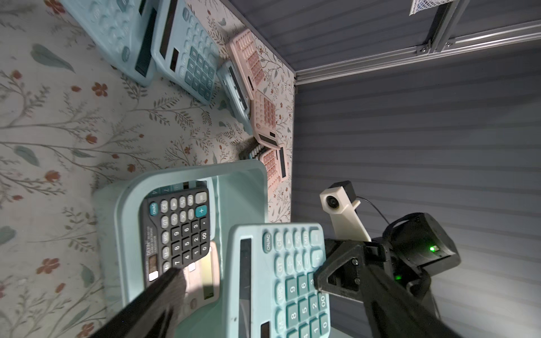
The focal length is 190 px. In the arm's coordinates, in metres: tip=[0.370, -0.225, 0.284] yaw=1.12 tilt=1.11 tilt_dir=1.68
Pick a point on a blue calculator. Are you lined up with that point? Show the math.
Blue calculator: at (117, 22)
Going straight down, the gripper lands at: (81, 216)
Gap right in the image: about 0.012 m
Gap up in the image: about 0.210 m
Image right, in the arm's axes = (cos(yaw), sin(yaw)) = (cos(1.12), sin(1.12)) = (0.436, 0.900)
Image up, in the arm's axes = (-sin(yaw), cos(yaw)) = (-0.900, 0.436)
Move = gap right * image right + gap up * image up = 0.012 * (0.436, 0.900) + 0.210 * (-0.900, 0.436) = (-0.184, 0.102) m
Target = tip + move = (0.370, -0.225) + (-0.184, 0.102) = (0.186, -0.123) m
Length of the move = sqrt((-0.184)^2 + 0.102^2) = 0.210 m
Lined up (within 0.02 m)? 0.210 >= 0.02, so no
